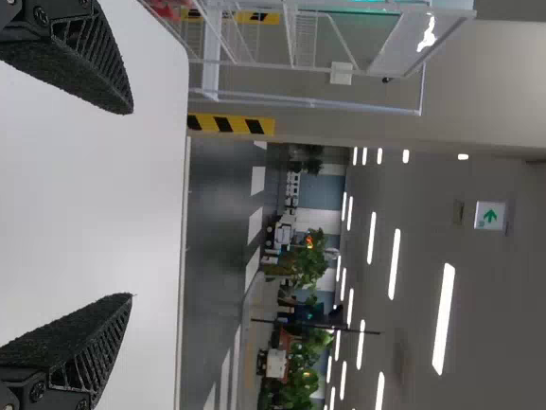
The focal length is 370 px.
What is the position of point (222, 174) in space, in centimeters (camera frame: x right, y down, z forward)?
(-61.2, -37.0, 456.4)

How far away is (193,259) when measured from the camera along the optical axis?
3.599 meters

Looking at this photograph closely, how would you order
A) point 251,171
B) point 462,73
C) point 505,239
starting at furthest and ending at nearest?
point 251,171 > point 505,239 > point 462,73

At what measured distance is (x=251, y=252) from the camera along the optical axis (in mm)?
7379

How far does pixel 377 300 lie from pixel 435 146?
18.728 feet

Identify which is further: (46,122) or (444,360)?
(444,360)

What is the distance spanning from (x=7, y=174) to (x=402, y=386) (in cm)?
617.4

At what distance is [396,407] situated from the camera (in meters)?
5.568

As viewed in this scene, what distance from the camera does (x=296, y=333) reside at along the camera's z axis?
10.872 m

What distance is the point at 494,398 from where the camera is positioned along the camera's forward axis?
3027 mm

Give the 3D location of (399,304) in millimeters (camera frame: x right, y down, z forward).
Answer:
(2035, 1598, 5927)

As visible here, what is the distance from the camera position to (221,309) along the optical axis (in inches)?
199.08

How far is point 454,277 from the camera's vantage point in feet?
13.016

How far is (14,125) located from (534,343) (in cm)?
326.1

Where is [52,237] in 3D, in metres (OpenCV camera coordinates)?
(-0.195, 0.029, 0.330)

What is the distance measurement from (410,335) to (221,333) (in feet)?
8.793

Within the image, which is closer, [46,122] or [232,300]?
[46,122]

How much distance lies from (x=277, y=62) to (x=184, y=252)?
1894 mm

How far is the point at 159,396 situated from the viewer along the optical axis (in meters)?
0.627

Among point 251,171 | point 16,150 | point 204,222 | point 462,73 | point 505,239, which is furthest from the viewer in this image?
point 251,171

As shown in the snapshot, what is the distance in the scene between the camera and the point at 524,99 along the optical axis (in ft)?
6.626

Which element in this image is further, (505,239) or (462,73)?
(505,239)

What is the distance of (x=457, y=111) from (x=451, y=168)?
2.487 meters
